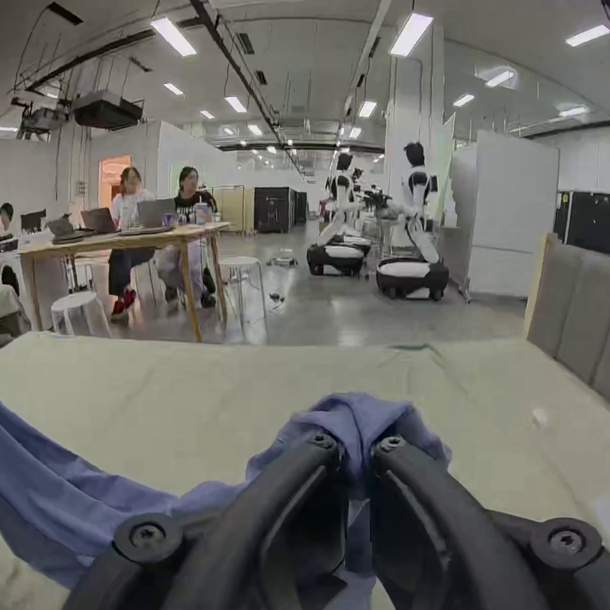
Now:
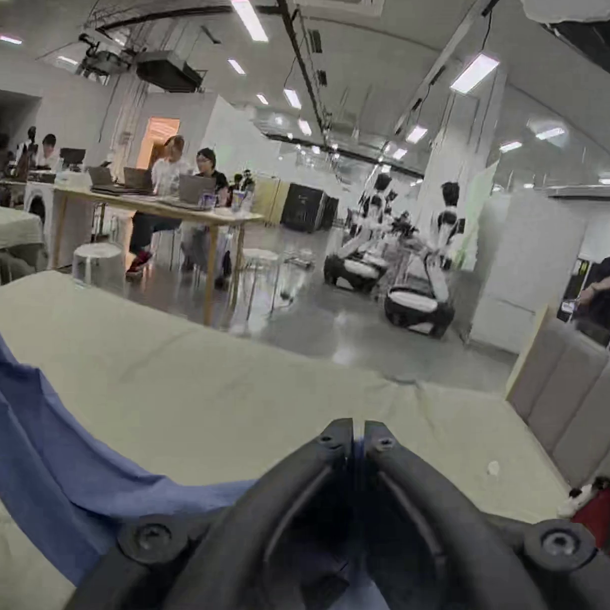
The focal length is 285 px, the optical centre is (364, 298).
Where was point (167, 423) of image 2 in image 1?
[162, 455]
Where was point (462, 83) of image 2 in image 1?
[401, 47]
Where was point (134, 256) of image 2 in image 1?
[116, 298]
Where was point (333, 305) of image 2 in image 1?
[325, 294]
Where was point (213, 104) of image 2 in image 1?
[158, 131]
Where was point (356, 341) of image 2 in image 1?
[357, 322]
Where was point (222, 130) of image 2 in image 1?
[174, 154]
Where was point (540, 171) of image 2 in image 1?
[499, 117]
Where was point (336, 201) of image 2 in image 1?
[304, 194]
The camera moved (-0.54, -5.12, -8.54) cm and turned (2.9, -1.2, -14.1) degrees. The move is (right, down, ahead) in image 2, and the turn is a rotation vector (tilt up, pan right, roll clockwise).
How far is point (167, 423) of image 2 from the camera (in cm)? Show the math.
Match in image 1: (162, 455)
Lens distortion: too large to triangulate
Depth: about 44.1 cm
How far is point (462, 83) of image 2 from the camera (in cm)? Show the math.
Match in image 1: (401, 47)
Lens distortion: too large to triangulate
Depth: about 327.9 cm
